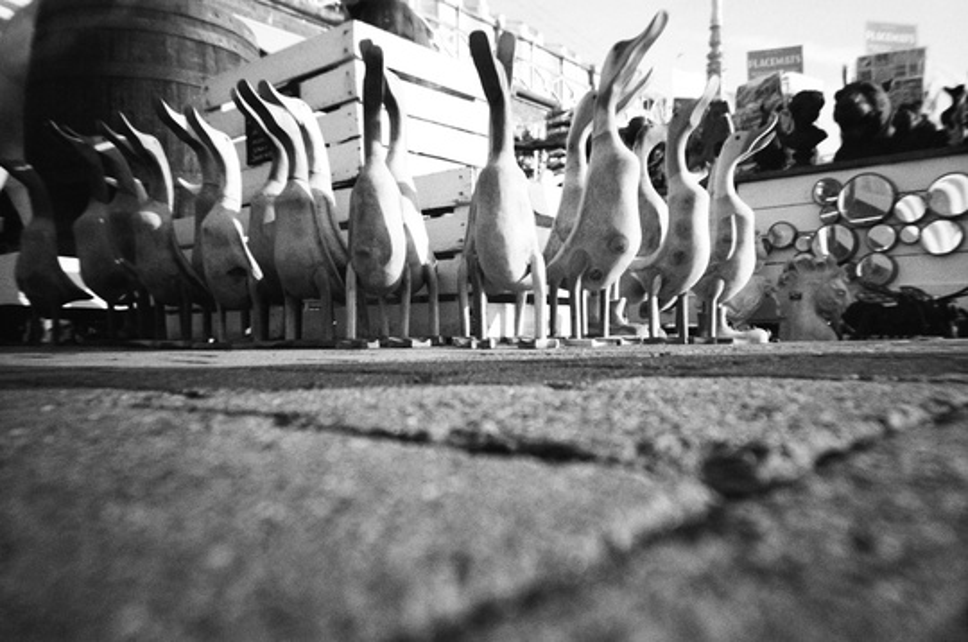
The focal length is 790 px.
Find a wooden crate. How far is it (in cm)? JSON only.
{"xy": [341, 101], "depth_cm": 134.6}
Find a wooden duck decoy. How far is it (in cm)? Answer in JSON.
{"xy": [606, 190], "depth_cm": 98.1}
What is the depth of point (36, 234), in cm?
136.1
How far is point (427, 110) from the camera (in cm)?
144.7
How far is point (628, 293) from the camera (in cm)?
123.2
